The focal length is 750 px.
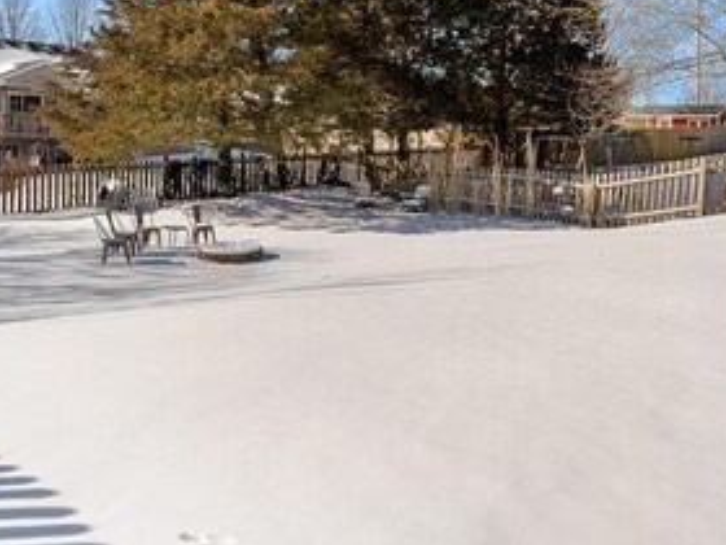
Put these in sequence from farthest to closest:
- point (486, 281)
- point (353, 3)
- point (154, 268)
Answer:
point (353, 3) → point (154, 268) → point (486, 281)

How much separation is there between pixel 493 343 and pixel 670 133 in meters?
36.9

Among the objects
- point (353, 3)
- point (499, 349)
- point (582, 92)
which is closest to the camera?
point (499, 349)

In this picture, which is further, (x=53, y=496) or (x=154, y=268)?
(x=154, y=268)

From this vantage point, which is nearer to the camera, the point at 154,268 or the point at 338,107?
the point at 154,268

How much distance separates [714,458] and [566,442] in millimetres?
751

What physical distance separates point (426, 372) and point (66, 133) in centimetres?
1664

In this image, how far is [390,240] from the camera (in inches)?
553

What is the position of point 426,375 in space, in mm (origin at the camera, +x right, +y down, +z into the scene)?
(444, 687, 5242)

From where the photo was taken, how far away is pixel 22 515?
3.50 m

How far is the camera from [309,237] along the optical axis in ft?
47.3

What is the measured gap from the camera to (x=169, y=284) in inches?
384

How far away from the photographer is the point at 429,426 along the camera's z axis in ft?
14.3

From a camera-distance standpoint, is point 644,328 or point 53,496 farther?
point 644,328

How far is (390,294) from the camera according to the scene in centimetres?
816

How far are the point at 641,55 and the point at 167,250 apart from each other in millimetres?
11853

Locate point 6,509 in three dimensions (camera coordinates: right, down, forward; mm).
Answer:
(-1596, 1046, 3543)

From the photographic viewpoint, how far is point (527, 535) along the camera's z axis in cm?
326

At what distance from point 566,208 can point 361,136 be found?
5.68m

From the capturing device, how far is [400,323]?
6.66 metres

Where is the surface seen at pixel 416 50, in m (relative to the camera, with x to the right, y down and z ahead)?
(1.66, -6.88, 22.41)

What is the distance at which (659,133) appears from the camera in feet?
124

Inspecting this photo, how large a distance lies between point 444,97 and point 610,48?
6408 mm
